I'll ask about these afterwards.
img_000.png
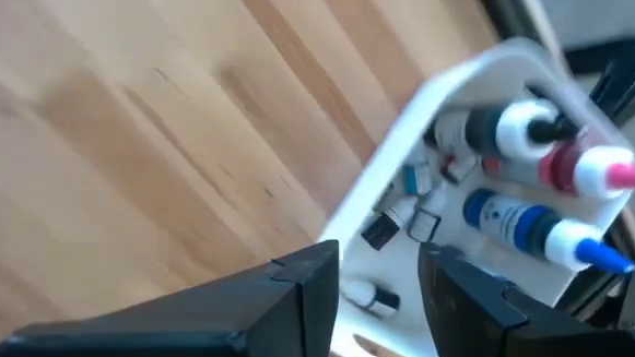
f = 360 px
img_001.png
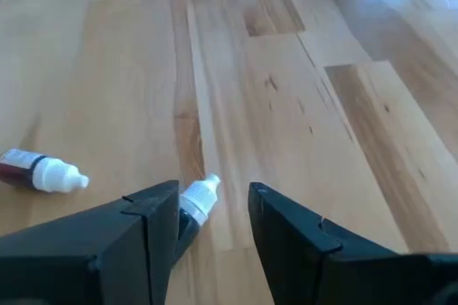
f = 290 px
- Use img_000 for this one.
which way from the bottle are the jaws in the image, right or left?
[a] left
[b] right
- a
